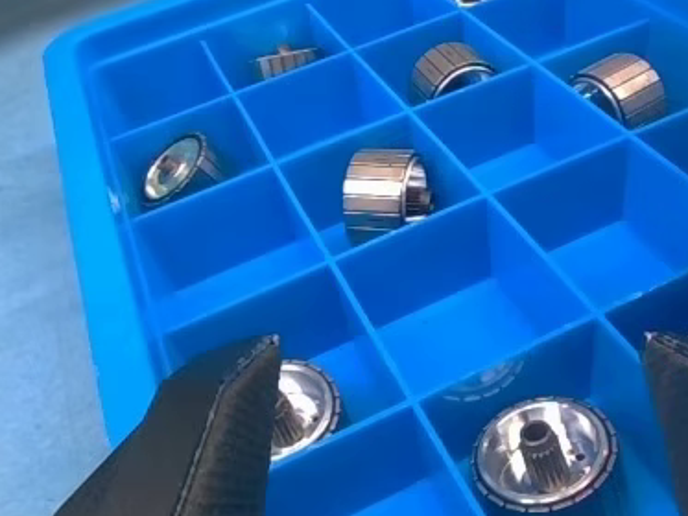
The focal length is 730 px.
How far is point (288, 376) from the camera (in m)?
0.197
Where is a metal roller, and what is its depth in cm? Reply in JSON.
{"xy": [390, 190], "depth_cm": 24.1}
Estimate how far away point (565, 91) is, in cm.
25.5
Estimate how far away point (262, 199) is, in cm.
25.5
